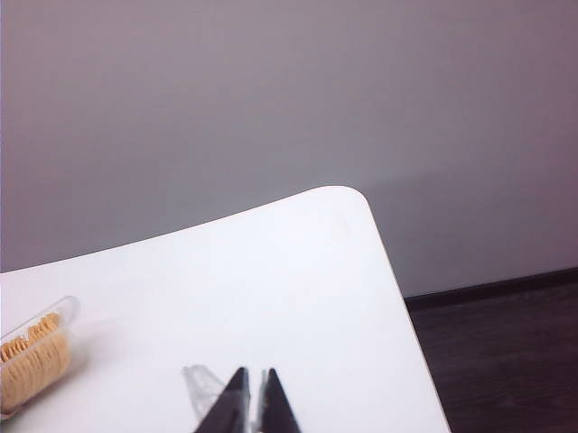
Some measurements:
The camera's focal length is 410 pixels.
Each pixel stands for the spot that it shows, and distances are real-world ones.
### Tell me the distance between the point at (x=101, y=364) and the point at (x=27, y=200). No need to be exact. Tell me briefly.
Best guess: 65 centimeters.

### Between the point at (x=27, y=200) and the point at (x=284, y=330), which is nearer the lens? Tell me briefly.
Closer: the point at (x=284, y=330)

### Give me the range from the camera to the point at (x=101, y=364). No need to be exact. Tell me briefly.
36 centimeters from the camera.

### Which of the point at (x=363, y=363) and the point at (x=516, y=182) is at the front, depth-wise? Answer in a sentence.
The point at (x=363, y=363) is in front.

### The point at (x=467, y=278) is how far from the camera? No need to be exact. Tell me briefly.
Roughly 112 centimeters.

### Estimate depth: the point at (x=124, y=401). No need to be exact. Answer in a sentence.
Its depth is about 33 centimeters.

